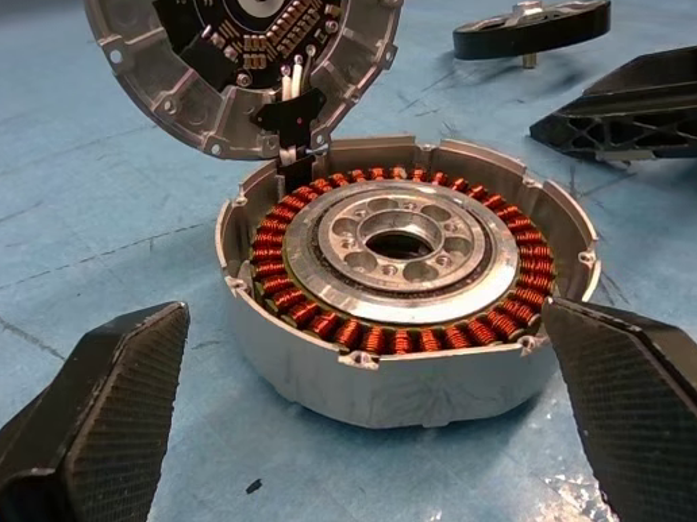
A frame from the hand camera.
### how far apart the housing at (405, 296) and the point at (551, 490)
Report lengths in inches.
Approximately 2.1 in.

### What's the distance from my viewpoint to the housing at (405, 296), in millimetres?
It's 126 mm away.

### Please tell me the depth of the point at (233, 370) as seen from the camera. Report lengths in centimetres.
About 14.1 cm.

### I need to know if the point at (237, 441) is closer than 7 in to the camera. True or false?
True

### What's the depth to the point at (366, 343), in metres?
It's about 0.116 m away.

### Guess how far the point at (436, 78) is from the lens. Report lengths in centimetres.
The camera is 30.5 cm from the point at (436, 78).

